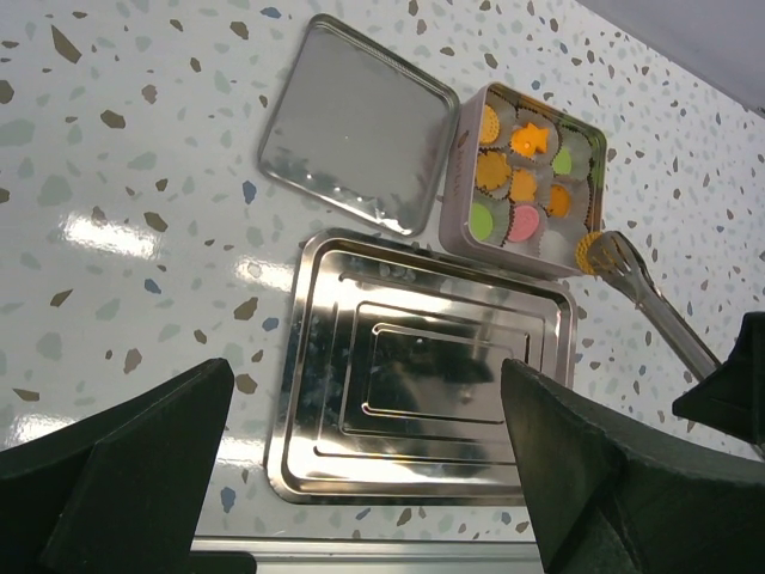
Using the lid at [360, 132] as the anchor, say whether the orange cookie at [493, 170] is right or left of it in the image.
right
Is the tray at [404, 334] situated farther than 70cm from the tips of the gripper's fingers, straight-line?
No.
